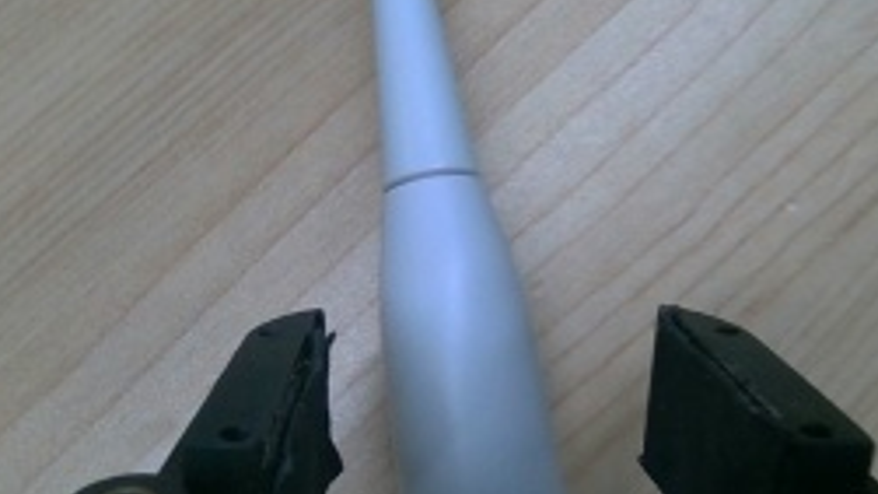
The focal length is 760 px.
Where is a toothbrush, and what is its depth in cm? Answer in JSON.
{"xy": [466, 429], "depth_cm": 10.9}
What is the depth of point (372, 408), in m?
0.13
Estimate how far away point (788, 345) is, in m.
0.13
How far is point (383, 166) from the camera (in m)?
0.12
